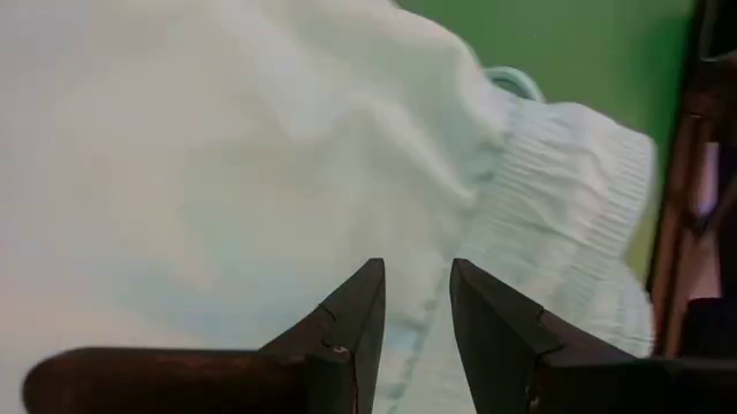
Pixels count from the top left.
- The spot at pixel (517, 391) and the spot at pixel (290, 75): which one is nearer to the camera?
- The spot at pixel (517, 391) is closer.
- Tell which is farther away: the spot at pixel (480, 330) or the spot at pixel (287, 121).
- I'd go with the spot at pixel (287, 121).
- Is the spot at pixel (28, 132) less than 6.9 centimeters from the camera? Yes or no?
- no
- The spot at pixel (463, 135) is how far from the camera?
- I'd estimate 17.6 centimeters.
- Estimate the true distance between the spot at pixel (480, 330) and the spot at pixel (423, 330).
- I get 10.1 centimeters.
